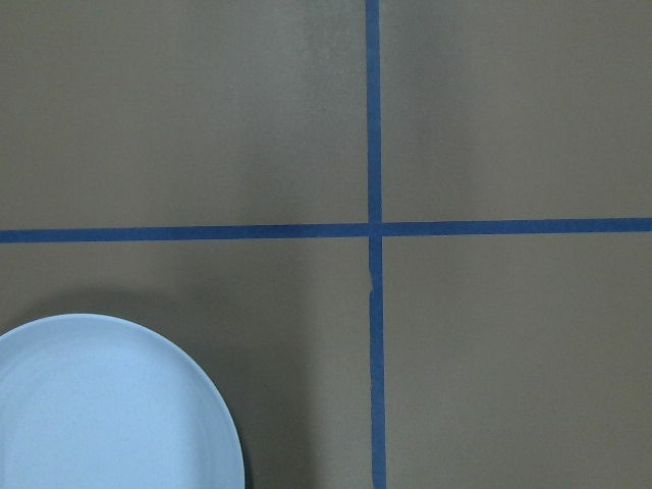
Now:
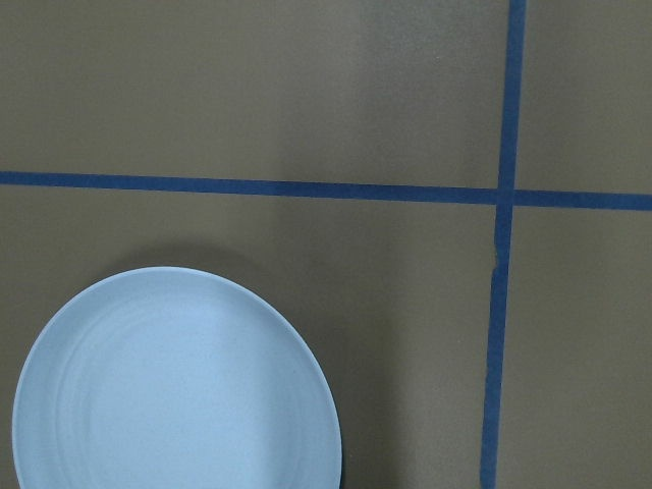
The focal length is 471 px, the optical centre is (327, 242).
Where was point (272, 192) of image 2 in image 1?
[172, 237]
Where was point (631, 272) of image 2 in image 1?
[481, 286]
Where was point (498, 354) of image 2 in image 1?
[380, 366]
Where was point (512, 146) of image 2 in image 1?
[378, 186]
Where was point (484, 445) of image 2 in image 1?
[374, 449]
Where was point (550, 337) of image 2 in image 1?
[422, 347]
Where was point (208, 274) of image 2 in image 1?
[112, 317]
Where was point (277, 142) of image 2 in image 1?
[174, 192]
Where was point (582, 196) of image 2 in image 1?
[437, 225]
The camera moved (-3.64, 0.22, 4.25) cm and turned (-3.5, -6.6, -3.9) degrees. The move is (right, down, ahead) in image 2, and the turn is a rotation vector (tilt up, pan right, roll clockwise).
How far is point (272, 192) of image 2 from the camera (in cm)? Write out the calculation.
Match in image 1: (172, 237)
Lens distortion: small
With the camera's turn undone = (172, 237) rotated by (3.5, 6.6, 3.9) degrees = (231, 200)
Shift in x = 231 - 272 = -41 px
Pixels from centre = 231 - 327 = -96 px
Depth = (focal length · move right - pixels from centre · move ahead) / shift = (471 · (-3.64) - (-96) · 4.25) / (-41) = (-1714.44 - (-408)) / (-41) = -1306.44 / (-41) = 31.9 cm
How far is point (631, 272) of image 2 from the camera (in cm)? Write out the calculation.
Match in image 1: (481, 286)
Lens distortion: small
With the camera's turn undone = (481, 286) rotated by (3.5, 6.6, 3.9) degrees = (540, 271)
Shift in x = 540 - 631 = -91 px
Pixels from centre = 540 - 327 = 213 px
Depth = (focal length · move right - pixels from centre · move ahead) / shift = (471 · (-3.64) - 213 · 4.25) / (-91) = (-1714.44 - 905.25) / (-91) = -2619.69 / (-91) = 28.8 cm
